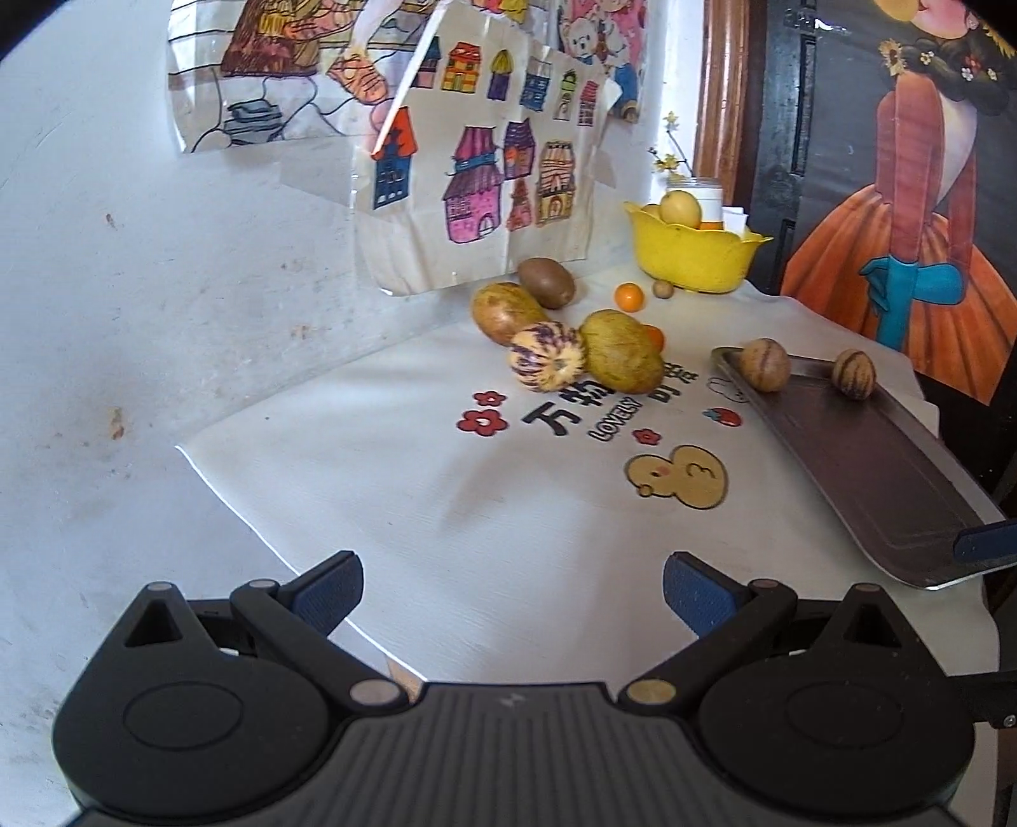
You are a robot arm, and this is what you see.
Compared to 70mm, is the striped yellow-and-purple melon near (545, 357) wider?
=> Nope.
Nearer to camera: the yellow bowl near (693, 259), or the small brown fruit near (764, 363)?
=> The small brown fruit.
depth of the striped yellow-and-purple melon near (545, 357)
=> About 0.309m.
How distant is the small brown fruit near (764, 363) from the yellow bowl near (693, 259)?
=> About 0.267m.
